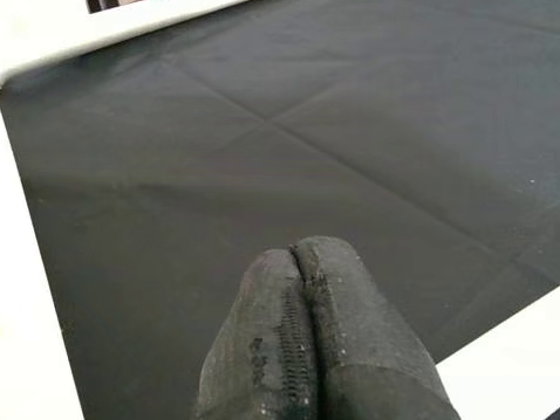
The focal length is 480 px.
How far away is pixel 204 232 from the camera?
0.302 metres

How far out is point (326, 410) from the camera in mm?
61

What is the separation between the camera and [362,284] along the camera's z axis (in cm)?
7.6

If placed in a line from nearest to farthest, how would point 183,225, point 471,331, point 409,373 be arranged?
point 409,373, point 471,331, point 183,225

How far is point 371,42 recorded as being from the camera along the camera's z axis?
478mm

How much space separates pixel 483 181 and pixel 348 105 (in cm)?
13.5

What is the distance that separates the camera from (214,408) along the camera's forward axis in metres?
0.062

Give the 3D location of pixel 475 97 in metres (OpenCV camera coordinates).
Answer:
(0.155, -0.089, 0.379)

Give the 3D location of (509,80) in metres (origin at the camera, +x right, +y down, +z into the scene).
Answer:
(0.188, -0.107, 0.391)

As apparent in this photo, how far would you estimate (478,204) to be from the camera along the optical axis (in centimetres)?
29.4

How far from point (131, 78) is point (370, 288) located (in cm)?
47.8

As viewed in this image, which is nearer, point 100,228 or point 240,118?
point 100,228

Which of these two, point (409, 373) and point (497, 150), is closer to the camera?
point (409, 373)

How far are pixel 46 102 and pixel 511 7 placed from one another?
0.493m

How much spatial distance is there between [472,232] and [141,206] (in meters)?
0.215

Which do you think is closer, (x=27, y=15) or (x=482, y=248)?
(x=482, y=248)

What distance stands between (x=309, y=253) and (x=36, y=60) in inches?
21.18

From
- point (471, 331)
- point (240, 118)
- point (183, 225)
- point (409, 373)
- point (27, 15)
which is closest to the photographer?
point (409, 373)

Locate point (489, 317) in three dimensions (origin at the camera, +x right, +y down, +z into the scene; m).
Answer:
(0.102, 0.053, 0.234)

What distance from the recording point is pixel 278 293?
72 mm

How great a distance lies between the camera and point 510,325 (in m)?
0.213

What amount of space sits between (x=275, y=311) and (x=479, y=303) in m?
0.203

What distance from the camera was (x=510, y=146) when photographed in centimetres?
32.8
